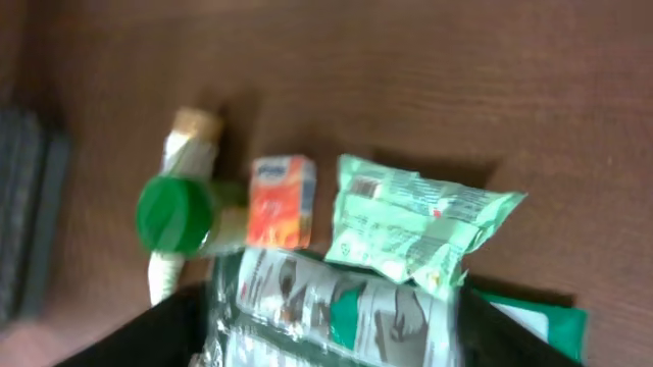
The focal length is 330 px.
Would the hand remain short of the barcode at pixel (365,187) following a 0.28 metres forward move along its axis?
Answer: No.
Fingertips: closer than 0.06 metres to the pale green printed pouch at pixel (413,220)?
Answer: No.
Gripper needs to go left or right to reach the barcode at pixel (365,187)?
Answer: From what I can see, right.
